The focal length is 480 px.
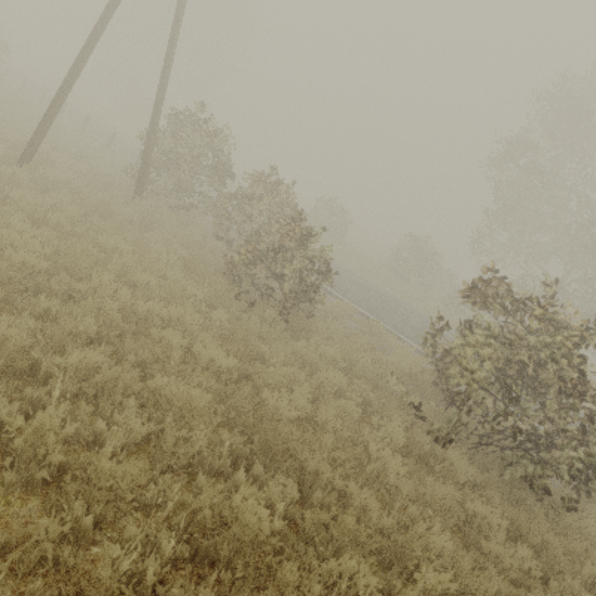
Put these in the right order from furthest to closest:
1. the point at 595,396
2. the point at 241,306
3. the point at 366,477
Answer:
the point at 241,306 > the point at 595,396 > the point at 366,477

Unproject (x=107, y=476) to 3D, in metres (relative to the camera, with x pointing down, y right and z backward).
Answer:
(1.44, -1.55, -4.07)

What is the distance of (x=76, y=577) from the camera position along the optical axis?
326 centimetres

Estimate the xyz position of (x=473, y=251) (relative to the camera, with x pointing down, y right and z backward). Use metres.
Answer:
(-2.92, 10.72, -28.66)

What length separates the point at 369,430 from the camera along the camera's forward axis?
7.58 meters

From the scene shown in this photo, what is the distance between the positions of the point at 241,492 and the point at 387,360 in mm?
7108

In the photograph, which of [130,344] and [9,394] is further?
[130,344]

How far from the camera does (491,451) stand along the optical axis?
9.00 m

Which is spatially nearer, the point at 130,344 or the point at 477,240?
the point at 130,344

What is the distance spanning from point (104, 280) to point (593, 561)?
8177 millimetres

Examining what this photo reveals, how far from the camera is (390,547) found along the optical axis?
5430 mm

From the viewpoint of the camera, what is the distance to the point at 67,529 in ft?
11.9

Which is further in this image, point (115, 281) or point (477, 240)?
point (477, 240)

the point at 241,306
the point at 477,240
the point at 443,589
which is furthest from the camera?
the point at 477,240

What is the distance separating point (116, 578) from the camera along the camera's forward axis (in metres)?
3.62

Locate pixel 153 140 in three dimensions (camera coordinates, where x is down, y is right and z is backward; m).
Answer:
(-4.89, -4.42, -14.32)

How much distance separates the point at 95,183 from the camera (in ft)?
47.0

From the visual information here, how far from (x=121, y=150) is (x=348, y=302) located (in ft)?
53.4

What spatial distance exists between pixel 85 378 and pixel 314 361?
4327 millimetres

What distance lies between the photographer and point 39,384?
5.41m

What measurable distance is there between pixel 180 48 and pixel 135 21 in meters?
5.06
